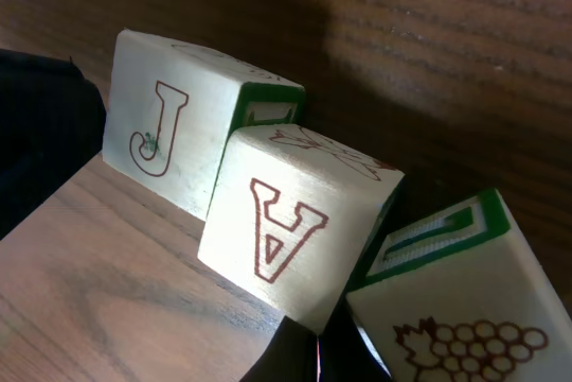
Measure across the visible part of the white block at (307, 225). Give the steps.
Real size ≈ 2.9 cm
Opposite edges: (218, 178), (360, 253)
Size in pixels = sqrt((360 - 218)^2 + (253 - 178)^2) = 161 px
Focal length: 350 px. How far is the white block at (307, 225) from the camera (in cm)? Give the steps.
Depth = focal length * real size / size in pixels = 350 * 2.9 / 161 = 6.3 cm
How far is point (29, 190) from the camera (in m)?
0.07
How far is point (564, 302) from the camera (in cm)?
7.5
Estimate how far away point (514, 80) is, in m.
0.07
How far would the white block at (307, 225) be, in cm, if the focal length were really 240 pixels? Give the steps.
Depth = focal length * real size / size in pixels = 240 * 2.9 / 161 = 4.3 cm
